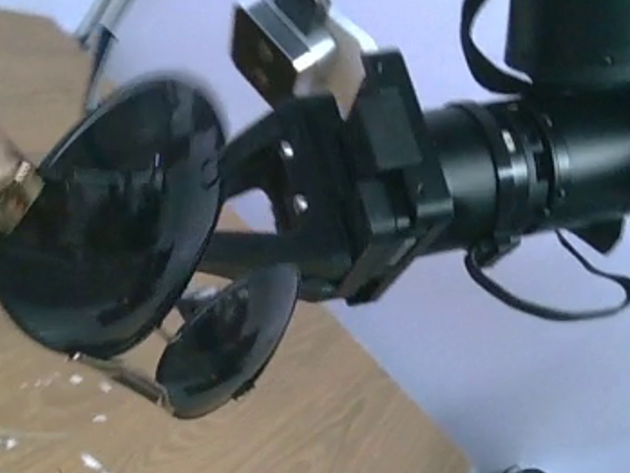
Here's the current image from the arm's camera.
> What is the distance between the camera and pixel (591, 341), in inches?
28.7
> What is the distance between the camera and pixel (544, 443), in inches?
30.1
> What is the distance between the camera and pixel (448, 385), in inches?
31.4
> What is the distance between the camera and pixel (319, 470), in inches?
21.9
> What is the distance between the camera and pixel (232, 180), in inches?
10.2
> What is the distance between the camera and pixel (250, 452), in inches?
20.4
